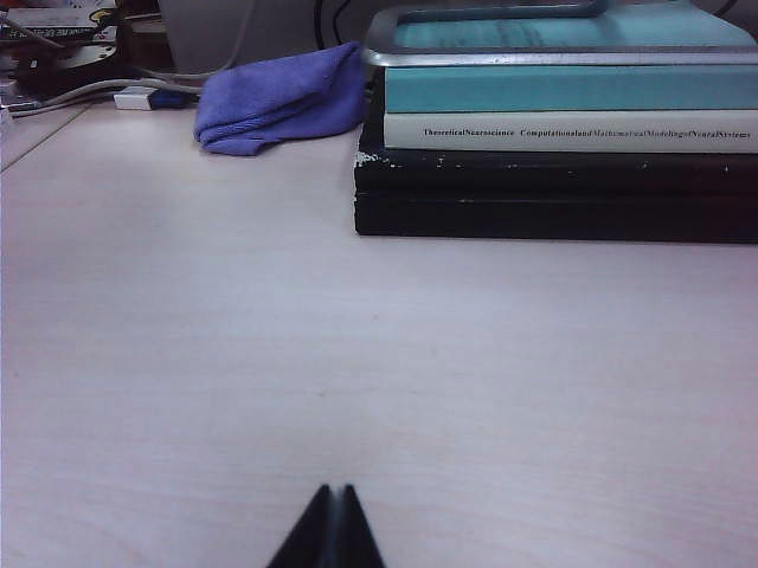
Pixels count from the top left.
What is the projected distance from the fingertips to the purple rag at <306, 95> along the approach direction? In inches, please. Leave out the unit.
17.3

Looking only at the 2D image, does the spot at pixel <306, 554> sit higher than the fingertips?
no

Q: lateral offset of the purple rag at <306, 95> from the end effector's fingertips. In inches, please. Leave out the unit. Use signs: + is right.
-2.8

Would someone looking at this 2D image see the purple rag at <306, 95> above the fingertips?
yes

